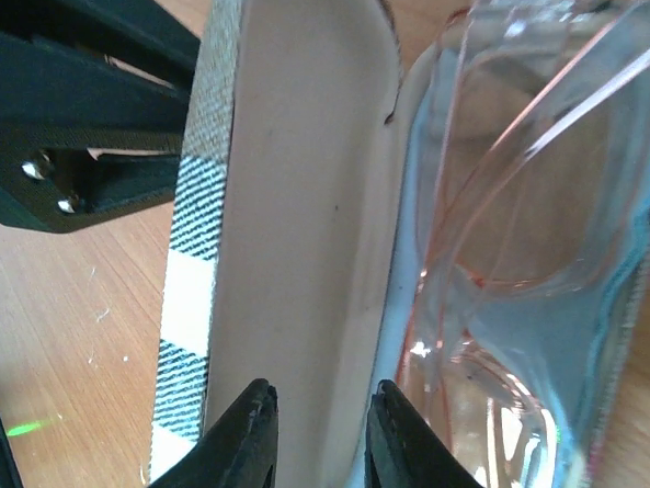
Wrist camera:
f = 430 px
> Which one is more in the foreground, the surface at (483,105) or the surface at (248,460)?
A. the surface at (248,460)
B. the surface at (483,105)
A.
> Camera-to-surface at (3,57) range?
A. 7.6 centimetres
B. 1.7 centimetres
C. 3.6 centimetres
A.
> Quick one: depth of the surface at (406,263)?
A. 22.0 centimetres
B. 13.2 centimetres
B.
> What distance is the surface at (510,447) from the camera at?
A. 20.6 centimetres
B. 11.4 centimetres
B.
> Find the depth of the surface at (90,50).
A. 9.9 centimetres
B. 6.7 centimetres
A.
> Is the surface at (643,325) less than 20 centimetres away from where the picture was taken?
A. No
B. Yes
B.
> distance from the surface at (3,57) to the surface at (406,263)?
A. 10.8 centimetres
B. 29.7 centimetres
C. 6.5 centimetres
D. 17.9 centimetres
A.
